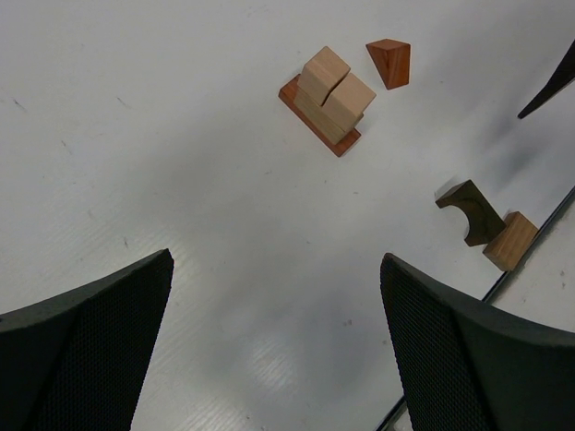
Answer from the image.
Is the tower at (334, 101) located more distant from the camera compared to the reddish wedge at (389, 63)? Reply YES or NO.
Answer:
NO
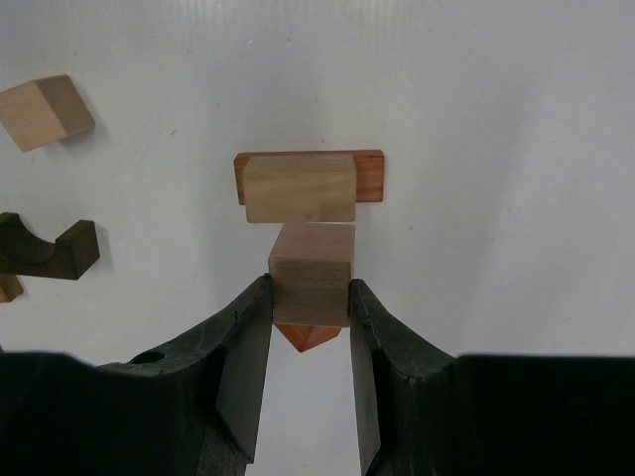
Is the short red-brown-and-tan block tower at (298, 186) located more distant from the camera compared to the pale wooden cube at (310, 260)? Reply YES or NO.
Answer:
YES
